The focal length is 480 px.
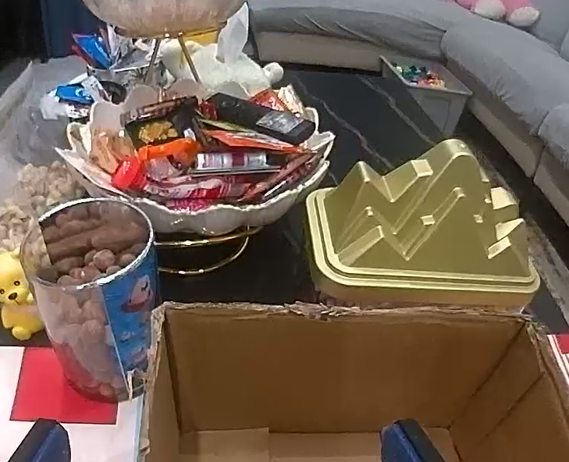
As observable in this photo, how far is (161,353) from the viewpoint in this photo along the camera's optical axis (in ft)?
0.790

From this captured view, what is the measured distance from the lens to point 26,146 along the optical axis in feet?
1.491

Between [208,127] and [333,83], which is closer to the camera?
[208,127]

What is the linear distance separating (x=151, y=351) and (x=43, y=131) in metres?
0.375

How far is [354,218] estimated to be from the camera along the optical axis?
37.1cm

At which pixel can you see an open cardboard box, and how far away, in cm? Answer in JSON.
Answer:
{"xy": [349, 360], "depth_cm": 28.7}

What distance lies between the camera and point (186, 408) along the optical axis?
0.314 metres

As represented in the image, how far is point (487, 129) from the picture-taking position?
1526mm

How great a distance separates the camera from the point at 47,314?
29.8 centimetres

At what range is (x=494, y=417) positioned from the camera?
29.9 centimetres

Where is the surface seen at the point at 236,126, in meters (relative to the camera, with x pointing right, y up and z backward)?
(-0.049, 0.114, -0.510)

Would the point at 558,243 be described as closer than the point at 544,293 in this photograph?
No

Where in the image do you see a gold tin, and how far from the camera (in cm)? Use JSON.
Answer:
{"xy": [418, 235], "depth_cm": 35.9}

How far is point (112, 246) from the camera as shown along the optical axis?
344 mm

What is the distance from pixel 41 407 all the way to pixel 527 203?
1451 millimetres

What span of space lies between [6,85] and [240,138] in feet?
6.430

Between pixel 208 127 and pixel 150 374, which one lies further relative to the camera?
pixel 208 127

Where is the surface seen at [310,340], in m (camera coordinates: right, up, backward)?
(0.015, -0.063, -0.272)

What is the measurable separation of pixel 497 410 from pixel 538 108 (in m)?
1.163

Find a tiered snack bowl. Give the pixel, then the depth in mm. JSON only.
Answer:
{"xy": [199, 174], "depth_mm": 436}
